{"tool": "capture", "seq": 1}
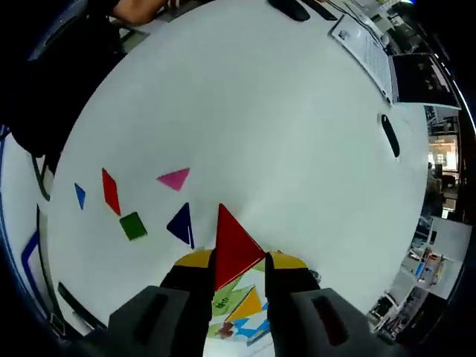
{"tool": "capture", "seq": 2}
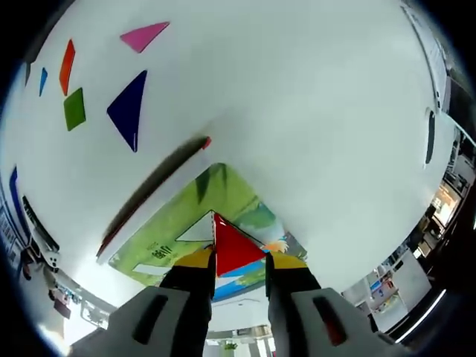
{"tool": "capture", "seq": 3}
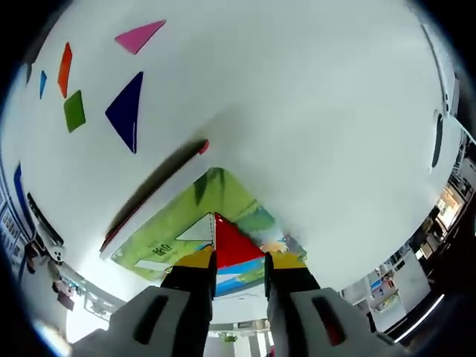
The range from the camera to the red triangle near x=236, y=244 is 11.9 centimeters.
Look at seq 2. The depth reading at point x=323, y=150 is 11.4 centimeters.
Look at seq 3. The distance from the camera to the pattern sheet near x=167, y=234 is 11.0 centimeters.
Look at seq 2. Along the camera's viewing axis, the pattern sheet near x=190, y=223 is 10.5 centimeters out.
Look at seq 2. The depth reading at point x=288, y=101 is 9.3 centimeters.
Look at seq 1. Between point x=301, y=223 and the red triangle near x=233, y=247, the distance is 12.1 centimeters.
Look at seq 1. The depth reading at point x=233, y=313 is 16.5 centimeters.
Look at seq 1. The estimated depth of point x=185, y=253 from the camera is 17.1 centimeters.
